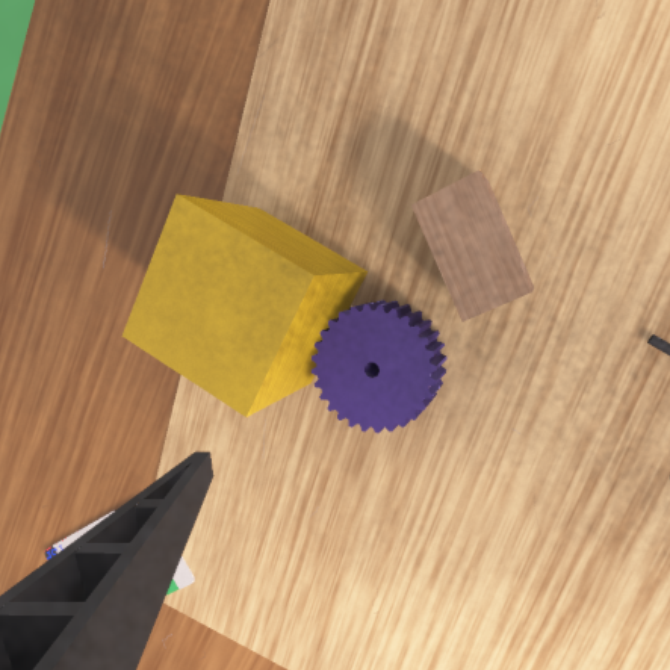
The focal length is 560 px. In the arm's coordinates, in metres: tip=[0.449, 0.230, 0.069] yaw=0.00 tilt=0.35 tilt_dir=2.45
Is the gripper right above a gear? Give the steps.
Gear: pixel (393, 356)
Where the gripper would land: (501, 351)
Error right in the picture ~ -0.040 m
Error up in the picture ~ 0.000 m
Picture right, in the arm's axes = (cos(yaw), sin(yaw)) = (cos(0.00), sin(0.00)) = (1.000, 0.000)
Picture up, in the arm's axes = (-sin(yaw), cos(yaw)) = (0.000, 1.000)
Move = error right * picture right + error up * picture up = -0.040 * (1.000, 0.000) + 0.000 * (0.000, 1.000) = (-0.040, 0.000) m
Goal = tip + move = (0.449, 0.230) + (-0.040, 0.000) = (0.409, 0.230) m
Length of the move = sqrt((-0.040)**2 + 0.000**2) = 0.040 m
Lined up (within 0.02 m)? 0.040 >= 0.02, so no
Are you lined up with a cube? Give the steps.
Cube: pixel (239, 301)
Where the gripper would land: (501, 351)
Error right in the picture ~ -0.087 m
Error up in the picture ~ 0.023 m
Picture right, in the arm's axes = (cos(yaw), sin(yaw)) = (cos(0.00), sin(0.00)) = (1.000, 0.000)
Picture up, in the arm's axes = (-sin(yaw), cos(yaw)) = (0.000, 1.000)
Move = error right * picture right + error up * picture up = -0.087 * (1.000, 0.000) + 0.023 * (0.000, 1.000) = (-0.087, 0.023) m
Goal = tip + move = (0.449, 0.230) + (-0.087, 0.023) = (0.362, 0.253) m
Length of the move = sqrt((-0.087)**2 + 0.023**2) = 0.090 m
Lined up (within 0.02 m)? 0.090 >= 0.02, so no
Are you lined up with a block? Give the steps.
Block: pixel (472, 245)
Where the gripper would land: (501, 351)
Error right in the picture ~ -0.009 m
Error up in the picture ~ 0.043 m
Picture right, in the arm's axes = (cos(yaw), sin(yaw)) = (cos(0.00), sin(0.00)) = (1.000, 0.000)
Picture up, in the arm's axes = (-sin(yaw), cos(yaw)) = (0.000, 1.000)
Move = error right * picture right + error up * picture up = -0.009 * (1.000, 0.000) + 0.043 * (0.000, 1.000) = (-0.009, 0.043) m
Goal = tip + move = (0.449, 0.230) + (-0.009, 0.043) = (0.440, 0.273) m
Length of the move = sqrt((-0.009)**2 + 0.043**2) = 0.044 m
Lined up (within 0.02 m)? 0.044 >= 0.02, so no
